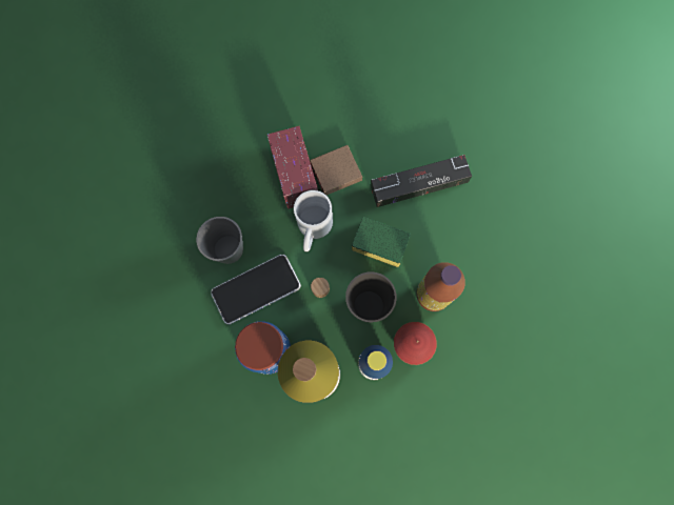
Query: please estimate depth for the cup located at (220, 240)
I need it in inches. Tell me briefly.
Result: The cup located at (220, 240) sits about 44.9 inches away.
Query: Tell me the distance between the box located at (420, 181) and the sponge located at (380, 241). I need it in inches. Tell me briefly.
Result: I get 5.5 inches.
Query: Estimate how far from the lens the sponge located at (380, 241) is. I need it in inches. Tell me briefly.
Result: 43.5 inches, roughly.
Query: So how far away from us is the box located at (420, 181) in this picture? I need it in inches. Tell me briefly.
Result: That's 44.4 inches.
